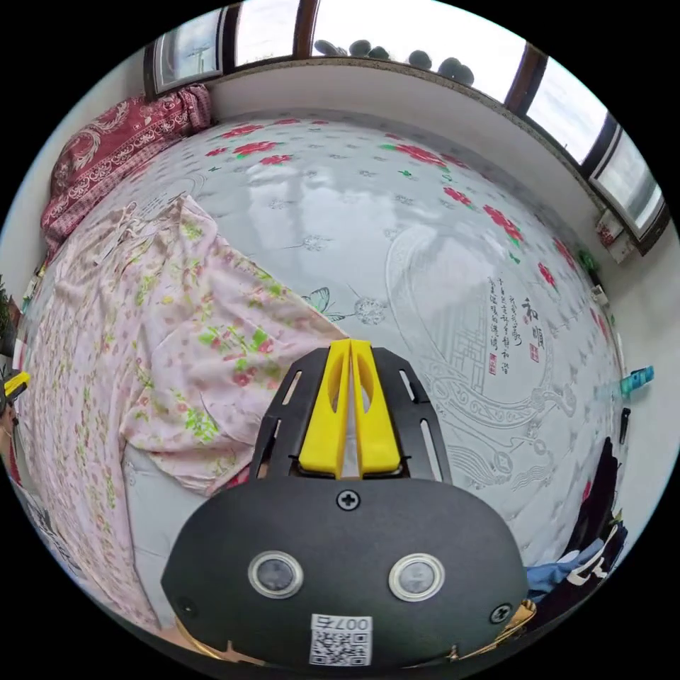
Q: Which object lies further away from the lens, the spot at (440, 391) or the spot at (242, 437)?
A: Of the spot at (440, 391) and the spot at (242, 437), the camera is farther from the spot at (440, 391).
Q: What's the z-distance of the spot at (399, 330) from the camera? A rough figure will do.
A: The camera sees the spot at (399, 330) at a depth of 20 cm.
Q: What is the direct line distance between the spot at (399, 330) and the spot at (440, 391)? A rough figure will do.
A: The actual distance between the spot at (399, 330) and the spot at (440, 391) is close to 8 cm.
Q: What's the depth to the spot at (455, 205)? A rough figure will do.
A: The depth of the spot at (455, 205) is 32 cm.
